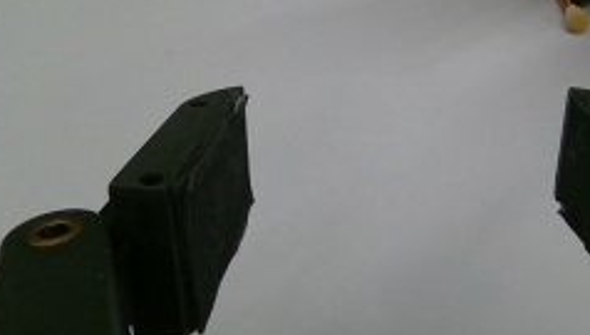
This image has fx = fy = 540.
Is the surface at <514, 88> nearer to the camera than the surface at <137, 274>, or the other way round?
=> the surface at <137, 274>
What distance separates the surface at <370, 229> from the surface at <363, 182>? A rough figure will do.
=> 2 cm
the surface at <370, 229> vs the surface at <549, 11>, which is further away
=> the surface at <549, 11>
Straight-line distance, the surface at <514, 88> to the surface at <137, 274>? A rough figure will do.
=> 22 cm
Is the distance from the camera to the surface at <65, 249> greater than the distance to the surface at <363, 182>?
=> no
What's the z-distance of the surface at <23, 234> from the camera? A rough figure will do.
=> 8 cm
